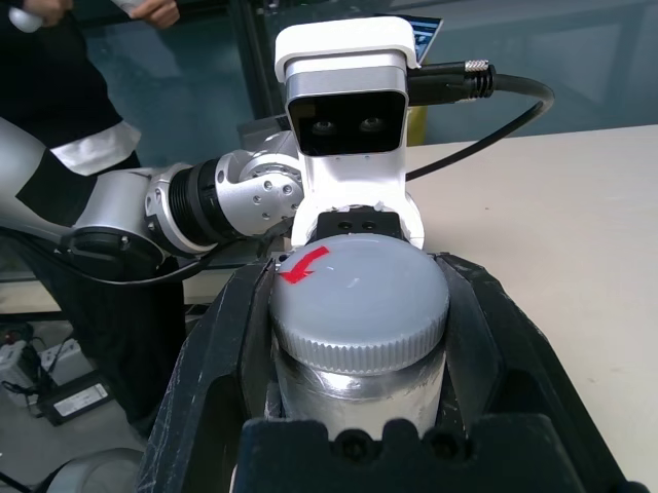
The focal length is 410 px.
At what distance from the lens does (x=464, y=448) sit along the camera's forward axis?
61mm

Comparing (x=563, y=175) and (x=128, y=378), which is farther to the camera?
(x=128, y=378)

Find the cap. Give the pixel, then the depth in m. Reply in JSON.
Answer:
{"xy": [360, 293], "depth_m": 0.115}

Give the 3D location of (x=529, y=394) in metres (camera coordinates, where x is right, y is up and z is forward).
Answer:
(0.041, -0.030, 0.080)

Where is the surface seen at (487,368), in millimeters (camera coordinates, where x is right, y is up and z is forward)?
(35, -26, 87)

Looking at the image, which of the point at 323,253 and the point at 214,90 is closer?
the point at 323,253

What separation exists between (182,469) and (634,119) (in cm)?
148.6

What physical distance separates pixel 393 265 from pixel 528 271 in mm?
303

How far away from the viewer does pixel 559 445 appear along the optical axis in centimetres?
6.0

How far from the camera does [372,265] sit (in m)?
0.124

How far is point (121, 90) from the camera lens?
1275 millimetres

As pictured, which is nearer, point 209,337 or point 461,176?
point 209,337

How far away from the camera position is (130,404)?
0.980 meters

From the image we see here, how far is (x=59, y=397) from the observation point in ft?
3.613

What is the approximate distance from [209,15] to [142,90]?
32.8 cm

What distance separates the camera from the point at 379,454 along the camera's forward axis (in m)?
0.061

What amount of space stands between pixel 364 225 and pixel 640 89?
1337 mm

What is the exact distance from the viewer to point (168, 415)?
7.5cm
